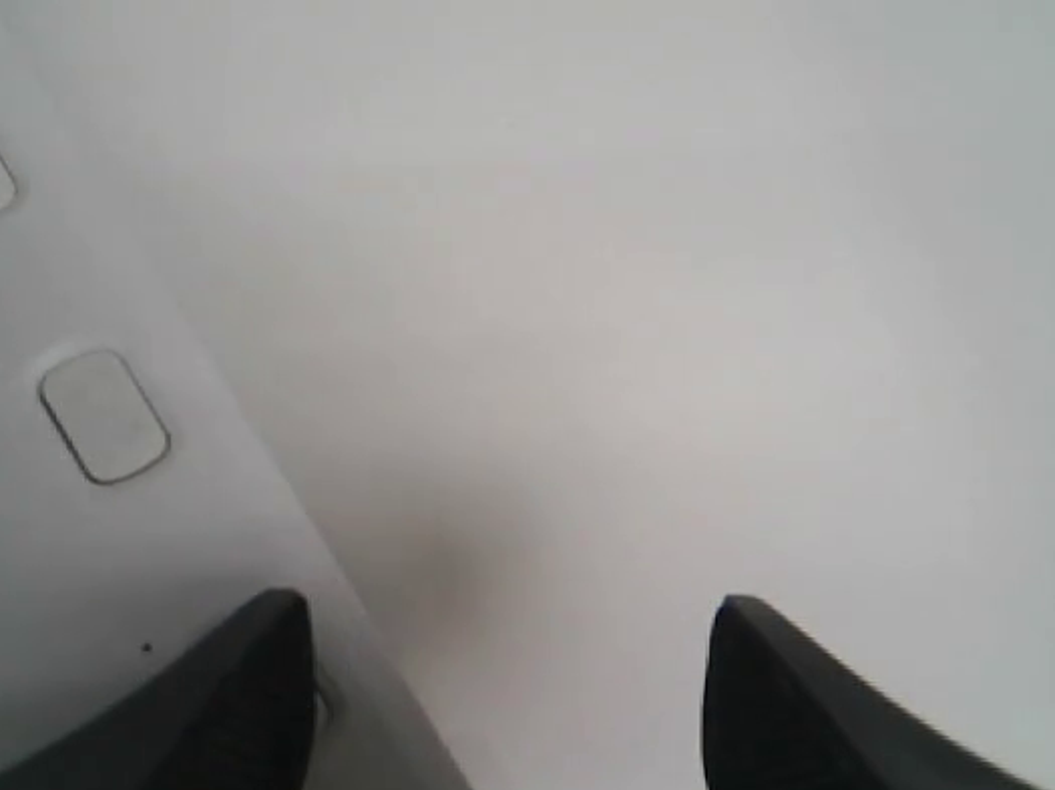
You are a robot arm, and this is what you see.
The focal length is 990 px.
Any idea how wide the switch is? [cm] Leave out the unit.
Answer:
1.1
Along its longest axis, how long is the switch? [cm] Leave out the unit.
Answer:
1.6
Distance of the strip from the lens? [cm] Leave out the unit.
Answer:
11.7
Estimate how far from the lens the switch is. [cm] Leave out the unit.
Answer:
12.4
